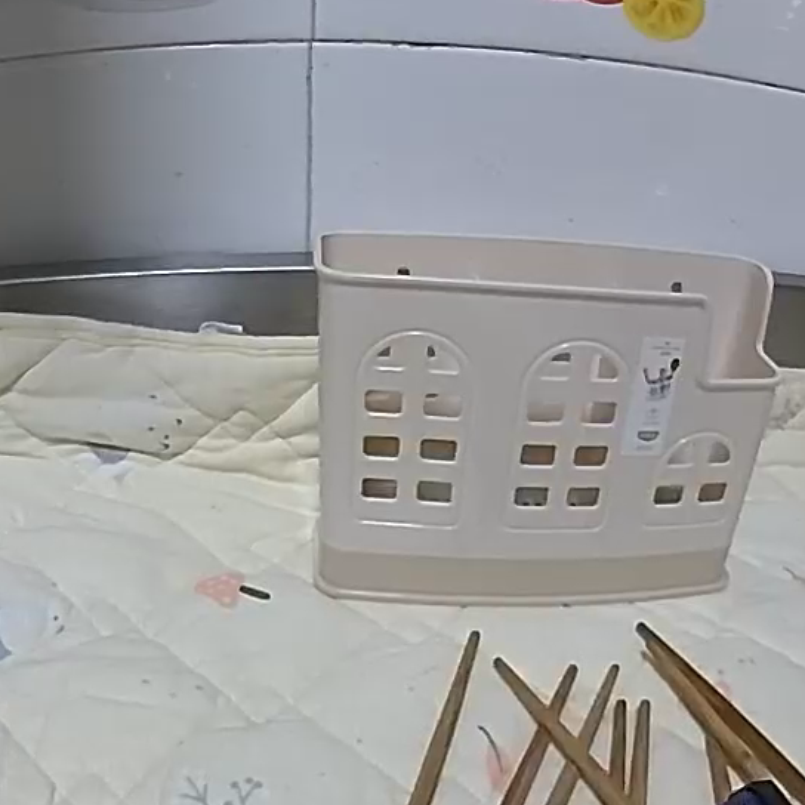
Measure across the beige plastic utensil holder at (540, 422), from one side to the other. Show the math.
True size: about 15.5 cm
Edge pixels: (536, 601), (551, 241)
Apparent size = sqrt((551 - 536)^2 + (601 - 241)^2) = 360 px
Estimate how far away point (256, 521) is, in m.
0.43
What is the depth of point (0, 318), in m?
0.39
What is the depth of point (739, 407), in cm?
34.8
